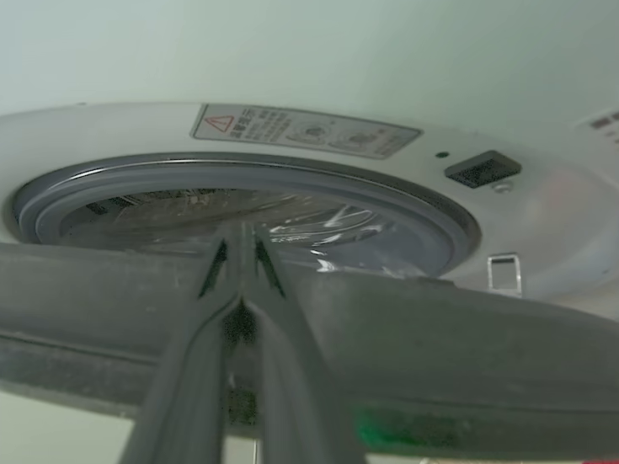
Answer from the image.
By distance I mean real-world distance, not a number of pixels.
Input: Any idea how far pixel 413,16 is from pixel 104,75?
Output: ~8.6cm
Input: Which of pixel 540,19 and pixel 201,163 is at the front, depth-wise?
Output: The nearer one is pixel 540,19.
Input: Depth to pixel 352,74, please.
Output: 12.0cm from the camera.
